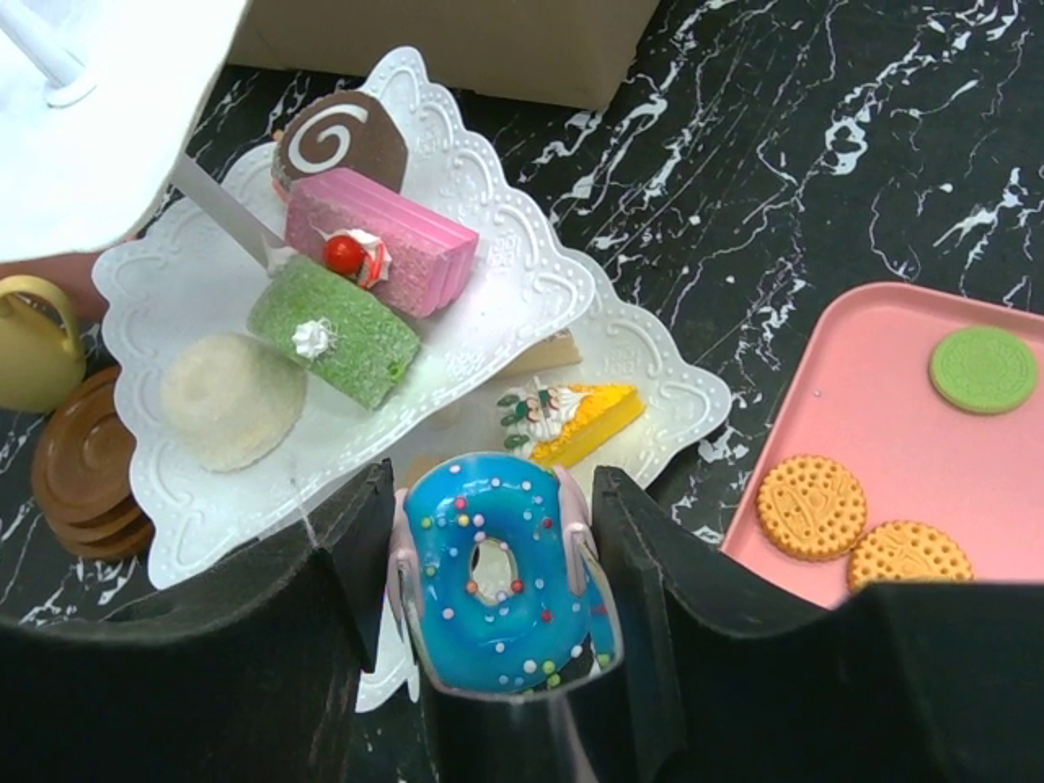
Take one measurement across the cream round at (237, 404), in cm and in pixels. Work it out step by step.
Real span ≈ 5.2 cm
Edges: (180, 354), (280, 441)
Span in the image = √((280 - 180)² + (441 - 354)²) = 133 px
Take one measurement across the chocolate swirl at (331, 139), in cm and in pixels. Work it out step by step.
Real span ≈ 5.6 cm
Edges: (278, 139), (405, 141)
Span in the image = √((405 - 278)² + (141 - 139)²) = 127 px
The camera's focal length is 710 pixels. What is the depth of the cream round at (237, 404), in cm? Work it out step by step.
Distance from the camera = focal length · real span / span in the image = 710 · 5.2 / 133 = 27.8 cm
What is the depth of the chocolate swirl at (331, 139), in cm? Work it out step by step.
Distance from the camera = focal length · real span / span in the image = 710 · 5.6 / 127 = 31.3 cm
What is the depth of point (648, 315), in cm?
38.9
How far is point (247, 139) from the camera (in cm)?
59.3
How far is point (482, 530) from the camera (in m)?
0.199
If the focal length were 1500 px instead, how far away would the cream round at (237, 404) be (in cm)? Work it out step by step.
Distance from the camera = focal length · real span / span in the image = 1500 · 5.2 / 133 = 58.6 cm
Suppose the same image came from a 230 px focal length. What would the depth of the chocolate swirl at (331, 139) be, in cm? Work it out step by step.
Distance from the camera = focal length · real span / span in the image = 230 · 5.6 / 127 = 10.1 cm
